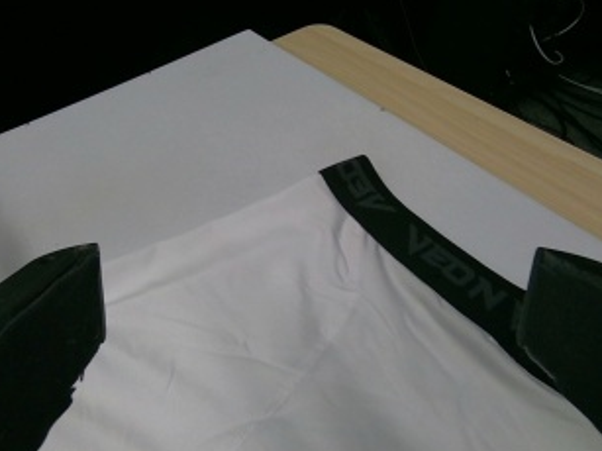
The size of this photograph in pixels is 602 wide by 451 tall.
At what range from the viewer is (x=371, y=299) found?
0.244 m

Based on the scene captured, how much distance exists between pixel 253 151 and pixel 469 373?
0.703 feet

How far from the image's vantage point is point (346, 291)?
0.248 metres

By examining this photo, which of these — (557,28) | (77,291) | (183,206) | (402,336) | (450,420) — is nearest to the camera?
(77,291)

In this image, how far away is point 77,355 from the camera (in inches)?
2.79

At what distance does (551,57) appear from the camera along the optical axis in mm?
1320

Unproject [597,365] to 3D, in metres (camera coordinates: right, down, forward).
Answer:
(0.048, 0.023, 0.074)

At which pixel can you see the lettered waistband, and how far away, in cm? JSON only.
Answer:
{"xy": [424, 248], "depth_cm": 26.3}

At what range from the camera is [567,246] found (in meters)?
0.267

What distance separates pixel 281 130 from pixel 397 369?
0.211 m

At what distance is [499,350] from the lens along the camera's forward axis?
221mm

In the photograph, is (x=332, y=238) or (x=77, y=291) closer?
(x=77, y=291)

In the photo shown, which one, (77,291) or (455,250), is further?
(455,250)

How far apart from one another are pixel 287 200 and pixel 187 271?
0.275 ft

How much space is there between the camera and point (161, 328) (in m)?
0.236

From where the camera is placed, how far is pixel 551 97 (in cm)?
146.4

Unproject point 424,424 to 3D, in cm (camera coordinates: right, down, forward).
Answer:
(5.6, 9.1, 20.0)

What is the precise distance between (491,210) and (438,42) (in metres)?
1.176
